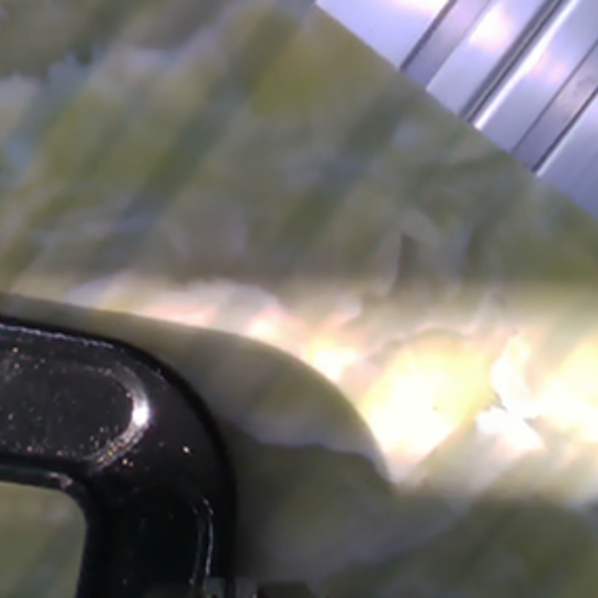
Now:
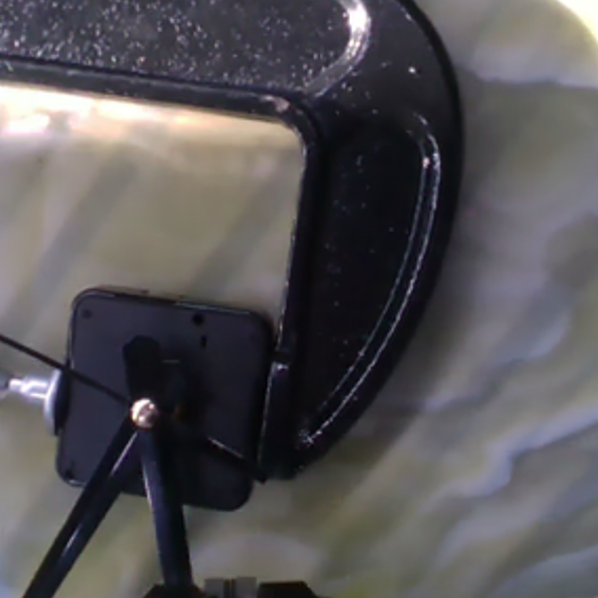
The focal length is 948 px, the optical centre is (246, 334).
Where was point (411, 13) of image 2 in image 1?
[186, 398]
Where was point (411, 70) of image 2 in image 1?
[185, 450]
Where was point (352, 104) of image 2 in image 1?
[133, 477]
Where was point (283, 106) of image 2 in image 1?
[67, 482]
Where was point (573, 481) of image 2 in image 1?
out of view
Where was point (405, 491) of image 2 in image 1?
out of view
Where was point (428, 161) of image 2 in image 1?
[204, 526]
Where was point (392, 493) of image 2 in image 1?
out of view
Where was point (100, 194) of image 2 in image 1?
out of view
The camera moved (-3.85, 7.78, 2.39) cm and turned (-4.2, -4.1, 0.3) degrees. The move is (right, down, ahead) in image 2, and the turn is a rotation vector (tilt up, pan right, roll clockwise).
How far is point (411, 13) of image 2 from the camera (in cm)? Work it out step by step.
Same point in image 1: (186, 398)
Lens distortion: small
Corrected for the turn = (186, 398) rotated by (4.2, 4.1, -0.3) degrees = (254, 328)
Shift in y = 328 − 13 = 315 px
Pixels from centre = 328 − 334 = -6 px
Depth = (focal length × move down − pixels from centre × move ahead) ÷ shift = (948 × 7.78 − (-6) × 2.39) ÷ 315 = (7375.44 − (-14.34)) ÷ 315 = 7389.78 ÷ 315 = 23.5 cm
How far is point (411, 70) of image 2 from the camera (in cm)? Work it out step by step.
Same point in image 1: (185, 450)
Lens distortion: small
Corrected for the turn = (185, 450) rotated by (4.2, 4.1, -0.3) degrees = (254, 380)
Shift in y = 380 − 70 = 310 px
Pixels from centre = 380 − 334 = 46 px
Depth = (focal length × move down − pixels from centre × move ahead) ÷ shift = (948 × 7.78 − 46 × 2.39) ÷ 310 = (7375.44 − 109.94) ÷ 310 = 7265.5 ÷ 310 = 23.4 cm
